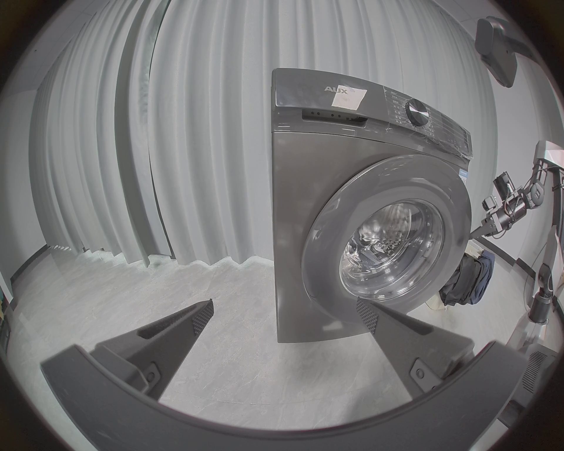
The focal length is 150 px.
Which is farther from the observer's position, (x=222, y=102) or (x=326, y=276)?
(x=222, y=102)

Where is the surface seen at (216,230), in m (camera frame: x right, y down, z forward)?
(-0.418, 0.035, 0.932)

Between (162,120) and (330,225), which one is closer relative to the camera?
(330,225)

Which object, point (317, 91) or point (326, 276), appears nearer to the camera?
point (317, 91)

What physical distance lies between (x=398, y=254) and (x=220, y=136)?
936 mm

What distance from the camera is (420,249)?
360mm

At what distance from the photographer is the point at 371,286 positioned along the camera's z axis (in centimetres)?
41.4

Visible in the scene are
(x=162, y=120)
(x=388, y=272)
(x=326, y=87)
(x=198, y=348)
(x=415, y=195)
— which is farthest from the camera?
(x=162, y=120)

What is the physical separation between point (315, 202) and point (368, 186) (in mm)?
104

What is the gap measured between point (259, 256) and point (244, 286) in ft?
0.781

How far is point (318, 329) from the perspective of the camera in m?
0.477

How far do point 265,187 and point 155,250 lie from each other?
0.978m

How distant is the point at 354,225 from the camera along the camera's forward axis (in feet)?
0.953

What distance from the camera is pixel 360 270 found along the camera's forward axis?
44.5cm

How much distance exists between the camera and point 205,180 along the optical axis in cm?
79.2

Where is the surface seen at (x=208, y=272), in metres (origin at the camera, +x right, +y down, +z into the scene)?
(-0.482, 0.311, 0.932)

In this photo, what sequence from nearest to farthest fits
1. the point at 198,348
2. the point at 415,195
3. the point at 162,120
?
the point at 415,195, the point at 198,348, the point at 162,120

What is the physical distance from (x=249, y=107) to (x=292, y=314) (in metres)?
0.918

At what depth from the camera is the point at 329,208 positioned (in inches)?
10.31

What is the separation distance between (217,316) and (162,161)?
88.0 centimetres

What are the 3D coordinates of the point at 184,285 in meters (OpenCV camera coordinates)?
(-0.591, 0.368, 0.805)

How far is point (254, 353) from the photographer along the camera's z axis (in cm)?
49.0

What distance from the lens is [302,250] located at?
0.330 meters
